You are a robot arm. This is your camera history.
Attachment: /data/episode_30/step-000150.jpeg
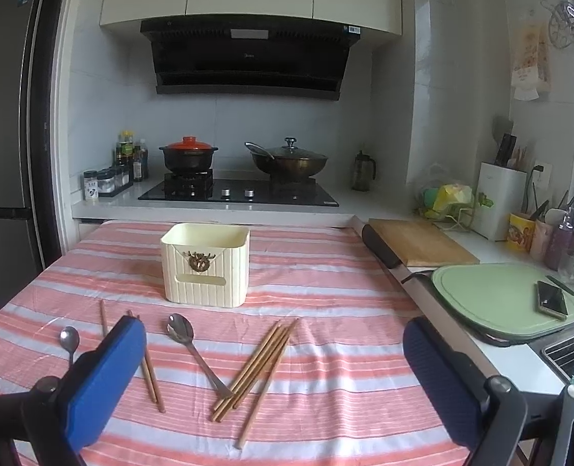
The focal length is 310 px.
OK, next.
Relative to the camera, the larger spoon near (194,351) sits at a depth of 44.8 cm.
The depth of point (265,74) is 127.3 cm.
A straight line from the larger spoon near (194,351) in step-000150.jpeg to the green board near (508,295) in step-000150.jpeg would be 60.1 cm long.
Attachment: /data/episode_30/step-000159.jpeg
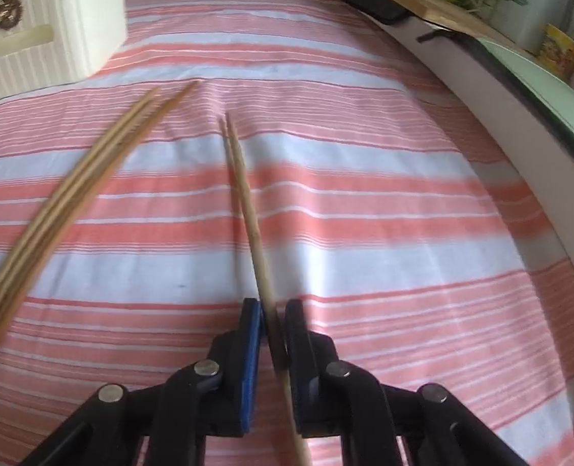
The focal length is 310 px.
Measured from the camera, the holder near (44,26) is 15.9 cm away.
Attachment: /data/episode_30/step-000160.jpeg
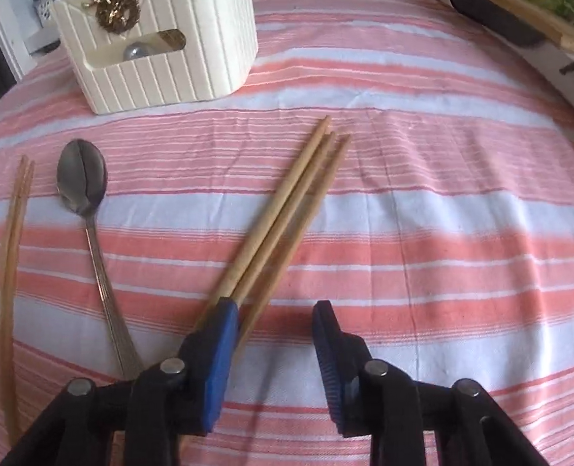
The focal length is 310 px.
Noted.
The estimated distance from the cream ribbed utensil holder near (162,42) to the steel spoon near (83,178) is 11.5 cm.
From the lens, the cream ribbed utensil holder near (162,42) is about 18.6 cm away.
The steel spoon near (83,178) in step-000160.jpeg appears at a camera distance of 17.1 cm.
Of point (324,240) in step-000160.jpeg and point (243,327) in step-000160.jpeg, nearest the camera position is point (243,327) in step-000160.jpeg.
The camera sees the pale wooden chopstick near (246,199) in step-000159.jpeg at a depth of 15.8 cm.
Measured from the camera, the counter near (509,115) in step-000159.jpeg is 20.3 cm away.
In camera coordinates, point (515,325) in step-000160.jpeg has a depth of 11.2 cm.
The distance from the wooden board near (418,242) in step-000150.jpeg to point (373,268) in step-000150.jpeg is 13.9 cm.
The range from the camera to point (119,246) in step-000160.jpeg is 15.2 cm.
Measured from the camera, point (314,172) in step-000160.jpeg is 17.4 cm away.
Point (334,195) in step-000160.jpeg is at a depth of 16.5 cm.
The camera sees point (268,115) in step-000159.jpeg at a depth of 20.6 cm.
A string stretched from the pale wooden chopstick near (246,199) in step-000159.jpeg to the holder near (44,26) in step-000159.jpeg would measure 24.2 cm.
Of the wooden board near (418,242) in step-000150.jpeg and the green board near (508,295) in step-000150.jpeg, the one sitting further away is the wooden board.
